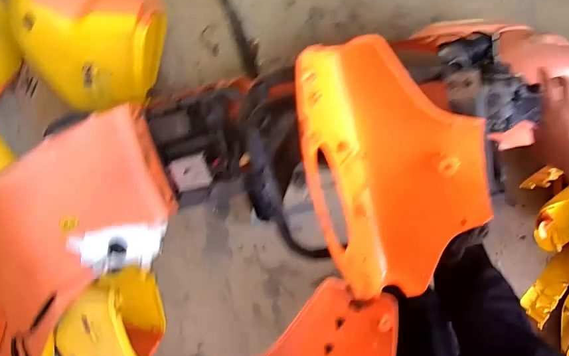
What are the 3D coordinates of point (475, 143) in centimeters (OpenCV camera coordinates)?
(19.2, -3.8, 38.2)

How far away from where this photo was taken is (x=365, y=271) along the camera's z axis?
46.2 cm

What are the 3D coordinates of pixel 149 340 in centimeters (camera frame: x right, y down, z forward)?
(-48.5, 52.0, 125.3)

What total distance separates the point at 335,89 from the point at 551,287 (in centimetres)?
75.8

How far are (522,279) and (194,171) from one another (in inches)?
36.30

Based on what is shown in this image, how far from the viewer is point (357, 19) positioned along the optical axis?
0.98 meters

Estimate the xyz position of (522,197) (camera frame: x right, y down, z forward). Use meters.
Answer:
(0.650, 0.049, 0.985)

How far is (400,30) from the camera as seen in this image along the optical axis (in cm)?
97.0

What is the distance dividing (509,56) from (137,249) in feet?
2.00

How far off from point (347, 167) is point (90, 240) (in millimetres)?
379

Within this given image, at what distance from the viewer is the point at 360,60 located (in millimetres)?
367

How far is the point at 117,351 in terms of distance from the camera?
1104mm

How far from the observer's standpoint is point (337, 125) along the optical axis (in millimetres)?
417

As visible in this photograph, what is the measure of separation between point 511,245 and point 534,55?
662mm

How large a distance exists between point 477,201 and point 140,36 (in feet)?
2.70

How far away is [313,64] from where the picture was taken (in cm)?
36.2

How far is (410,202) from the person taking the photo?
43.8cm

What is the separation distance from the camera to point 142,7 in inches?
34.64
